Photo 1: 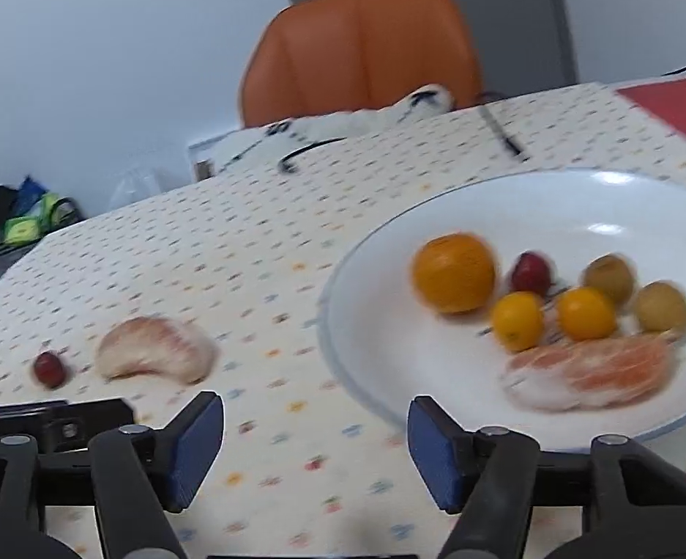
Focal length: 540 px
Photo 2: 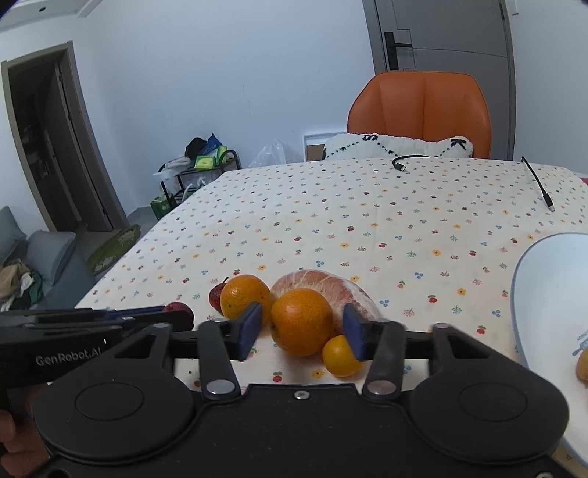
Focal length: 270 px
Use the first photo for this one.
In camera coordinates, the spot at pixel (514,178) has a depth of 0.310 m.
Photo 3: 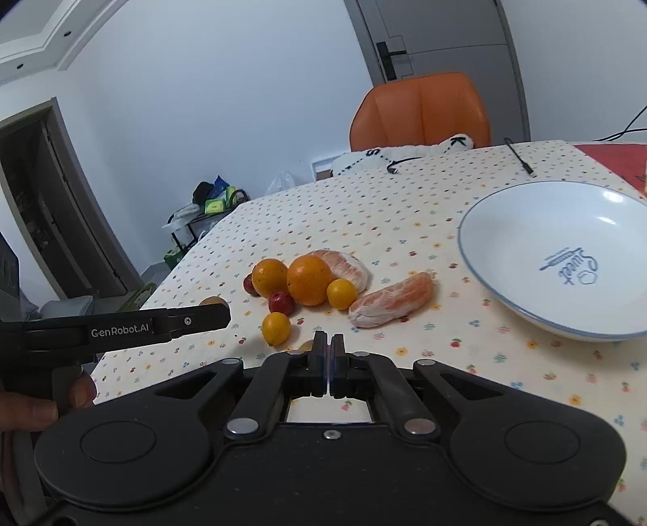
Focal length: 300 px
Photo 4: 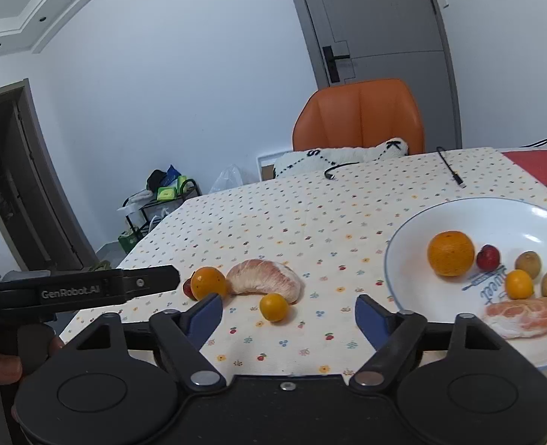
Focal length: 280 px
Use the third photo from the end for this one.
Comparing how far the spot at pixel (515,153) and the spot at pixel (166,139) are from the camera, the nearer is the spot at pixel (515,153).
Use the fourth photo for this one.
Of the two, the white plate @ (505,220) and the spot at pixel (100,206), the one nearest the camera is the white plate @ (505,220).
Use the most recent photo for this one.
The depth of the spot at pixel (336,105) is 0.929 m.
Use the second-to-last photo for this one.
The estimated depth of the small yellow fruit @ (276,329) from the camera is 0.231 m.
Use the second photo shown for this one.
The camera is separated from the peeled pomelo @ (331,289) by 0.192 m.
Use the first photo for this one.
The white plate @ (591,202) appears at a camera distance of 0.285 m.
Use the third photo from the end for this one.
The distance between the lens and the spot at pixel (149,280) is 0.273 m.
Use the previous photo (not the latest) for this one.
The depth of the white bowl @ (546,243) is 0.221 m.
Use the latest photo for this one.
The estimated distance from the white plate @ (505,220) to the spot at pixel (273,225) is 0.305 m.
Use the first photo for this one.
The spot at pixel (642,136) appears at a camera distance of 0.404 m.
